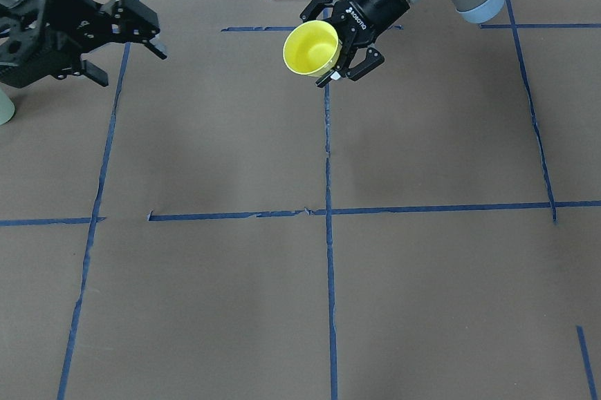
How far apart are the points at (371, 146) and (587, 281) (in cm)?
43.8
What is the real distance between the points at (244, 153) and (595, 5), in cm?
82.6
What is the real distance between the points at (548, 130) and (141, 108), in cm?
77.8
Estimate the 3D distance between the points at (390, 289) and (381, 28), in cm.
41.5
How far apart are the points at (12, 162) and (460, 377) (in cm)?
84.5
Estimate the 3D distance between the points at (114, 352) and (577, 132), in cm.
88.6
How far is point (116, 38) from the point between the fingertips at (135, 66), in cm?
7.6
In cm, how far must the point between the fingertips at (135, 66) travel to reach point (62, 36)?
12.5
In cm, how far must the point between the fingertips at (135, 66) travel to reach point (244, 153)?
27.9
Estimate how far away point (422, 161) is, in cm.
88.2
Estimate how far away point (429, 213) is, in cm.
84.2
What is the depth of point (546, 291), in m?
0.793
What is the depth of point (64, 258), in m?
0.782
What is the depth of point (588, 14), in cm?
104.5
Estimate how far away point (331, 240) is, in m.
0.812
